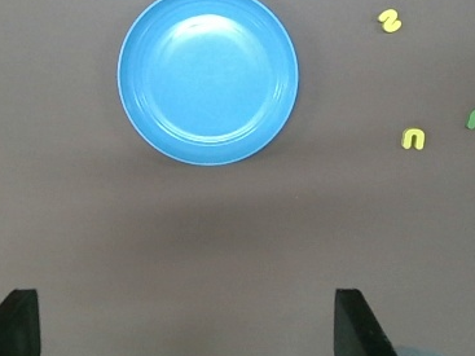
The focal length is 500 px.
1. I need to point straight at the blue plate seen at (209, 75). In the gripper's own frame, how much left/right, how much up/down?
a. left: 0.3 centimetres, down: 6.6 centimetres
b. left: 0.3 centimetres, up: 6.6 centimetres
b. left: 0.3 centimetres, up: 6.6 centimetres
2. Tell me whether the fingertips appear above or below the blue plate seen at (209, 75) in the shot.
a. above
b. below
b. below
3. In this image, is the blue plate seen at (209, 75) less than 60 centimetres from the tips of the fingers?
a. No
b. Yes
b. Yes
